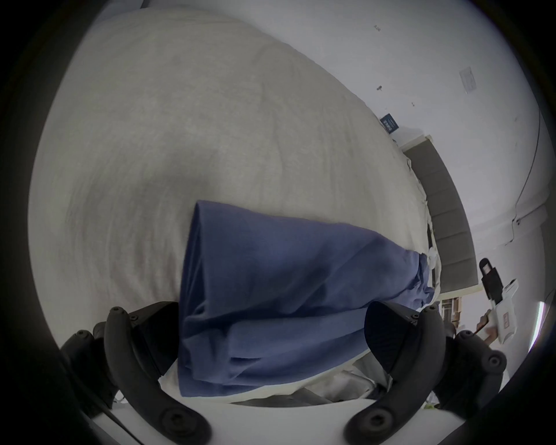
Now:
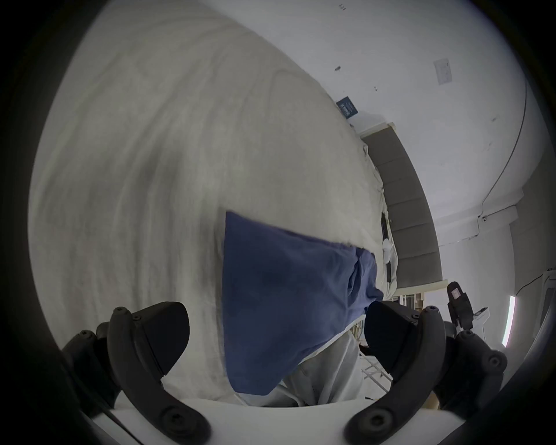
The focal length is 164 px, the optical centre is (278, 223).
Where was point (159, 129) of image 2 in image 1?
[331, 172]
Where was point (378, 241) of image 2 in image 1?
[426, 249]
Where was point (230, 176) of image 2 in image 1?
[365, 206]
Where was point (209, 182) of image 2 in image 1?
[360, 211]
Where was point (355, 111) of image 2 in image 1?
[396, 127]
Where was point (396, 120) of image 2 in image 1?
[432, 133]
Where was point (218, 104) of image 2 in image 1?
[345, 151]
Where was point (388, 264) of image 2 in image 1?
[433, 270]
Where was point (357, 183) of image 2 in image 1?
[410, 199]
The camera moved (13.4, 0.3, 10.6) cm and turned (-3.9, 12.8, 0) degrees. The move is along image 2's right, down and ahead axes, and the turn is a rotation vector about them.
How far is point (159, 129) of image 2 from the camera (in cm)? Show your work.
In image 1: (331, 172)
Lens distortion: too large to triangulate
Depth by eye: about 10.8 cm
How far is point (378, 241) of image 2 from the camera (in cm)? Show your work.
In image 1: (426, 249)
Lens distortion: too large to triangulate
Depth by eye: about 62.2 cm
